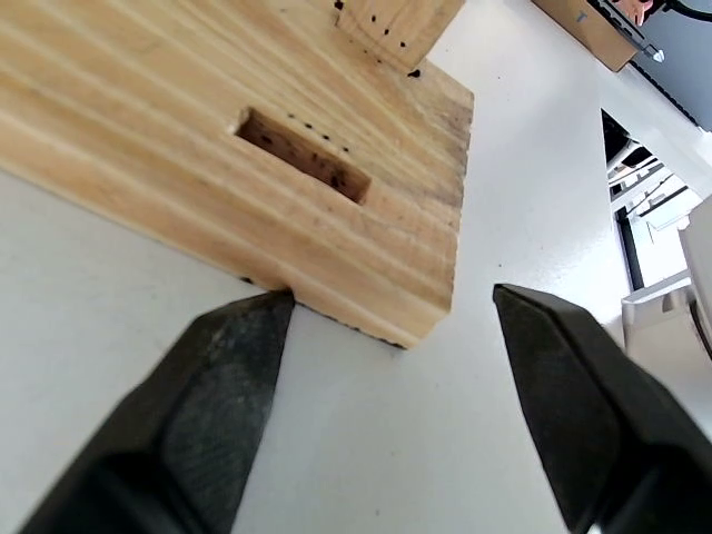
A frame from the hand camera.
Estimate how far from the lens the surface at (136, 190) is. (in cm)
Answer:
8.1 cm.
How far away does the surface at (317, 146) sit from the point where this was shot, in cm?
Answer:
10.6 cm.
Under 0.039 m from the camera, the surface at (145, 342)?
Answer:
No.
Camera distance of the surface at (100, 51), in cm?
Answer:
8.5 cm.
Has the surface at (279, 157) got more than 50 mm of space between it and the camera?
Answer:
Yes.
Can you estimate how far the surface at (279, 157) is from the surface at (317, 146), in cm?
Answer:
1.3 cm.
